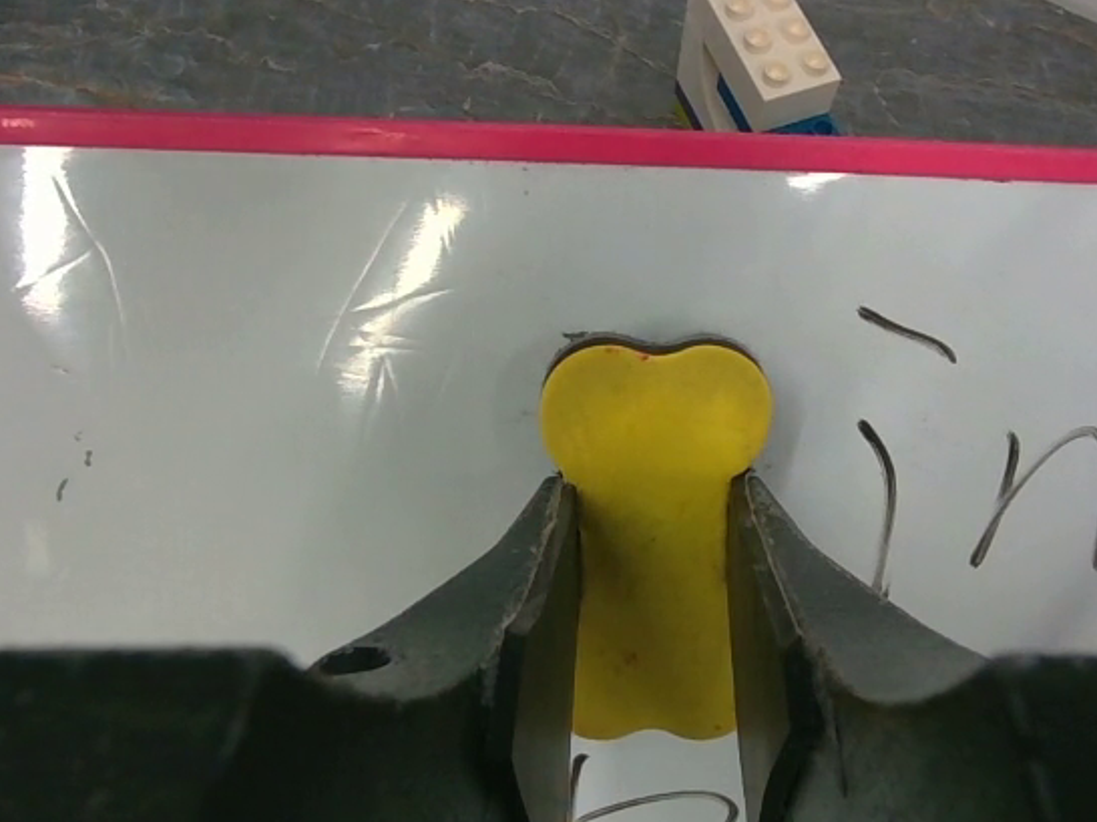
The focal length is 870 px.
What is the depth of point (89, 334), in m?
0.15
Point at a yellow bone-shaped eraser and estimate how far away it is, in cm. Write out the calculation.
Location: (655, 413)
Edge pixels: (655, 346), (655, 728)
Span in pixels = 728 - 346 = 382 px
Real span ≈ 6.5 cm
Distance from the camera = focal length · real span / span in pixels = 870 · 6.5 / 382 = 14.8 cm
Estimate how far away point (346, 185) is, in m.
0.14
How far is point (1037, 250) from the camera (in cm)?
14.6
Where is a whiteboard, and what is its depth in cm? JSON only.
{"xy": [183, 358], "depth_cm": 14.8}
